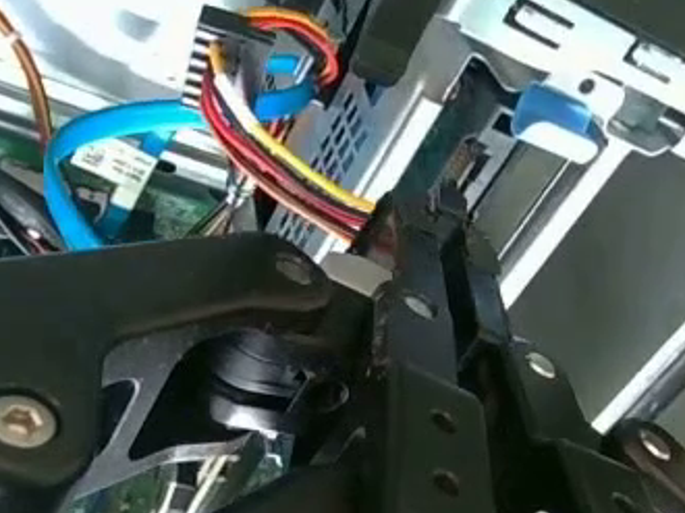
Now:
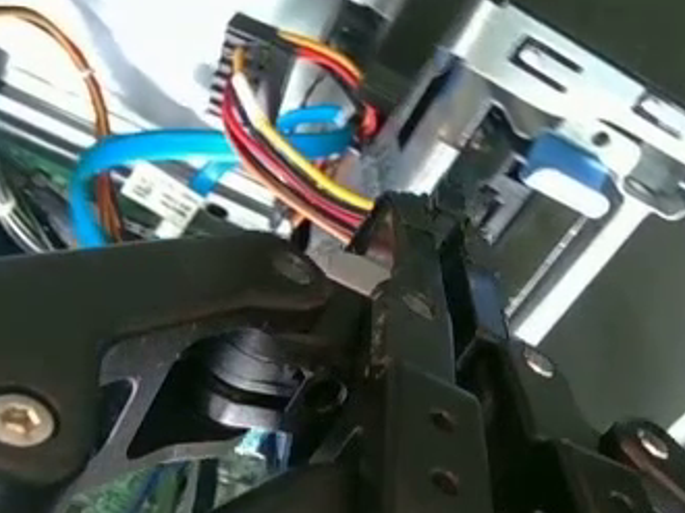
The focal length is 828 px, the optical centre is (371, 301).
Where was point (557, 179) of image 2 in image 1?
[547, 131]
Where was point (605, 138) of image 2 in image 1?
[591, 84]
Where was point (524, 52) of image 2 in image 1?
[518, 14]
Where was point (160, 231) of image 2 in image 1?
[116, 198]
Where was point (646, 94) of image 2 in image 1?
[637, 43]
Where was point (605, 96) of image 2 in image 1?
[597, 49]
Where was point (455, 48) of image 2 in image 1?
[447, 14]
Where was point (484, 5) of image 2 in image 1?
out of view
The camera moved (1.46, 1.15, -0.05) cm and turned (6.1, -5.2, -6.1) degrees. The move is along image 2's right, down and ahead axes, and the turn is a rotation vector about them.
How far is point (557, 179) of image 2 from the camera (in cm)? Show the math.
Match in image 1: (547, 131)
Lens distortion: small
Corrected for the turn = (547, 131) rotated by (-6.1, 5.2, 6.1) degrees = (637, 242)
Shift in x = 637 - 557 = 80 px
Pixels from centre = 637 - 371 = 266 px
Depth = (focal length * move right - pixels from centre * move ahead) / shift = (828 * 1.46 - 266 * (-0.05)) / 80 = (1208.88 - (-13.3)) / 80 = 1222.18 / 80 = 15.3 cm
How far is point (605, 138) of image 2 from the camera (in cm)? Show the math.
Match in image 1: (591, 84)
Lens distortion: small
Corrected for the turn = (591, 84) rotated by (-6.1, 5.2, 6.1) degrees = (686, 199)
Shift in x = 686 - 605 = 81 px
Pixels from centre = 686 - 371 = 315 px
Depth = (focal length * move right - pixels from centre * move ahead) / shift = (828 * 1.46 - 315 * (-0.05)) / 81 = (1208.88 - (-15.75)) / 81 = 1224.63 / 81 = 15.1 cm
